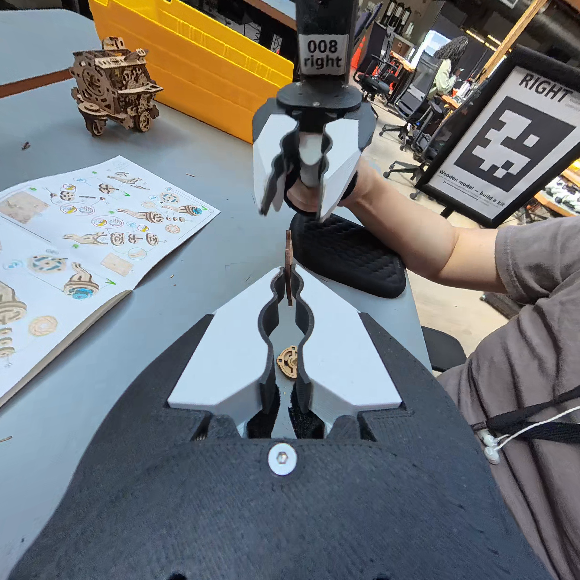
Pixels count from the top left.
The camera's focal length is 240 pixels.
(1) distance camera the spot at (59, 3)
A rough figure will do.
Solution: It's about 232 cm away.
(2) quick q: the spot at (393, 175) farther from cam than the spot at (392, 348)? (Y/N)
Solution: Y
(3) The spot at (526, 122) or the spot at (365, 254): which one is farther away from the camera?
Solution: The spot at (526, 122) is more distant.
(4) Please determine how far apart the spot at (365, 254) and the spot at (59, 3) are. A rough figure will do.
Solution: roughly 405 cm
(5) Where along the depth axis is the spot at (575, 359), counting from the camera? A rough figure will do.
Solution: 25 cm.
